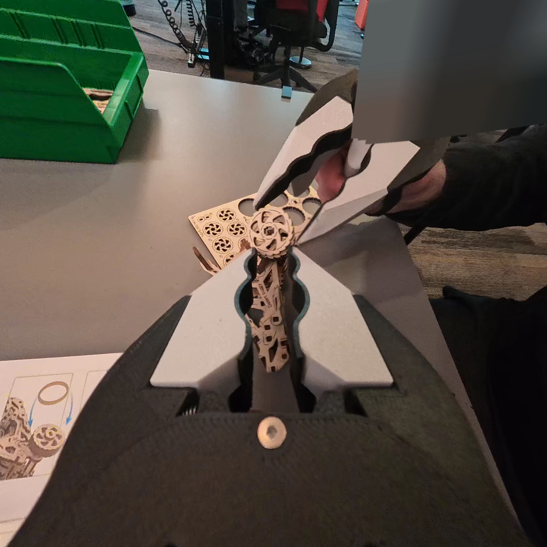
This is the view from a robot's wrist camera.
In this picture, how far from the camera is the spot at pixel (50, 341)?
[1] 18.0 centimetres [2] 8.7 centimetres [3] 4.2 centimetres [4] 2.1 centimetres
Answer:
1
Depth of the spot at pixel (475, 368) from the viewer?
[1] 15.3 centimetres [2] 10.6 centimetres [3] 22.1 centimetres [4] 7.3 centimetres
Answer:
3
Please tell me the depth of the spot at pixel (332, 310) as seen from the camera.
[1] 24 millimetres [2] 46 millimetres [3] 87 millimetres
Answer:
3
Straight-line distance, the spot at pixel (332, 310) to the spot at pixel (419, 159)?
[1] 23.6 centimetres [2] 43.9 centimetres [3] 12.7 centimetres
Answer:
3
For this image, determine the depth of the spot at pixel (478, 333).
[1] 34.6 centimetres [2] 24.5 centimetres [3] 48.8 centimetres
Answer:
2
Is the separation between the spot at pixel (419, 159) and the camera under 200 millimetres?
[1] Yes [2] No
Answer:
1
